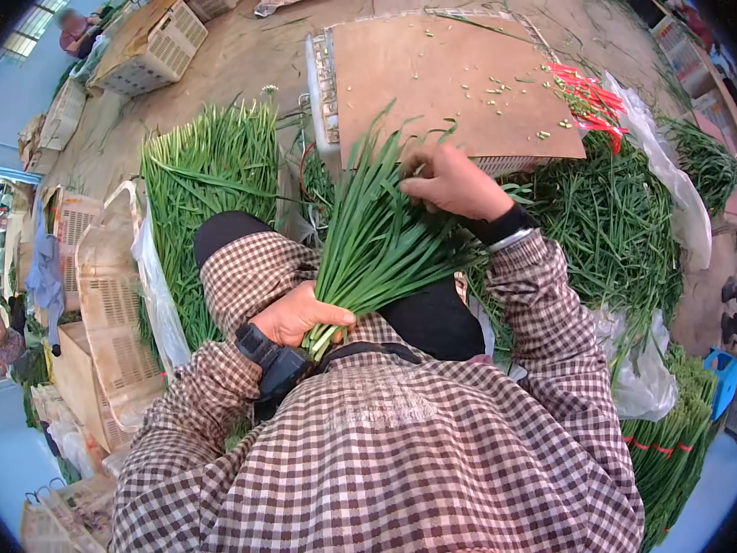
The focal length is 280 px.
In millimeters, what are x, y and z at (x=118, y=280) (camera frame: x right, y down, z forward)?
(-963, 8, 773)

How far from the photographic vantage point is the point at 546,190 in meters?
0.557

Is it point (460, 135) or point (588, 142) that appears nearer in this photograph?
point (460, 135)

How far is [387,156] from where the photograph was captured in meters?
0.367

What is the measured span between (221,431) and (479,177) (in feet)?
1.344

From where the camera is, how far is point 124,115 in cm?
96.8

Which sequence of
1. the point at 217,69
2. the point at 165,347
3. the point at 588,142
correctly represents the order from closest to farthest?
1. the point at 165,347
2. the point at 588,142
3. the point at 217,69

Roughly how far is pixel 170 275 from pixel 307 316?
1.435ft

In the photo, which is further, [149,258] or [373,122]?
[149,258]

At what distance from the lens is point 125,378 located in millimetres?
688

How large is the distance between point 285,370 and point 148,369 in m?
0.916

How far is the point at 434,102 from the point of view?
41.9 cm

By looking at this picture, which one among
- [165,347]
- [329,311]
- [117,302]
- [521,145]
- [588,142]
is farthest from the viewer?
[117,302]

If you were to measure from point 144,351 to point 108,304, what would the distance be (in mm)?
234

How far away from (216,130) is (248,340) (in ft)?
1.497

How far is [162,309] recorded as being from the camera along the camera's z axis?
1.506 feet

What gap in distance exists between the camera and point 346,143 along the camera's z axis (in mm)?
435

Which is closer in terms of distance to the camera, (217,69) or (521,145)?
(521,145)

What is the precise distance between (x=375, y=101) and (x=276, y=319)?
1.295 feet

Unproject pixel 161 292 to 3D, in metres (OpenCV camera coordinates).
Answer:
(-0.427, 0.031, 0.470)

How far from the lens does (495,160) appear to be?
0.581 meters

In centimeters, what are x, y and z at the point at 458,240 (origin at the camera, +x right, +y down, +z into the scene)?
(11.5, -4.7, 34.7)

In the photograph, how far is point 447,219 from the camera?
0.337m
